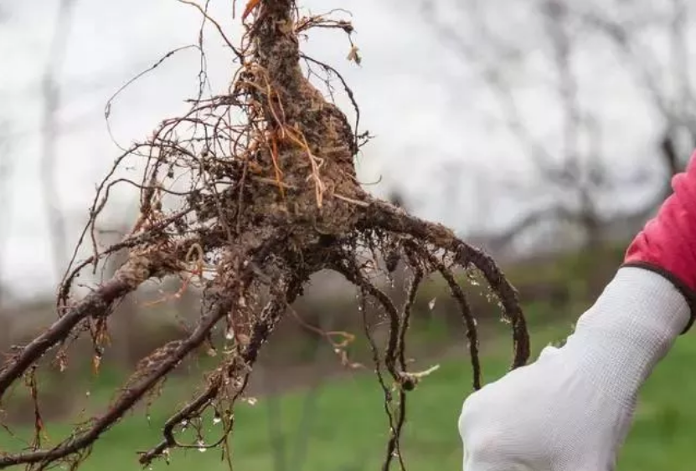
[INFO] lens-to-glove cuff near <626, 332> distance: 0.76 m
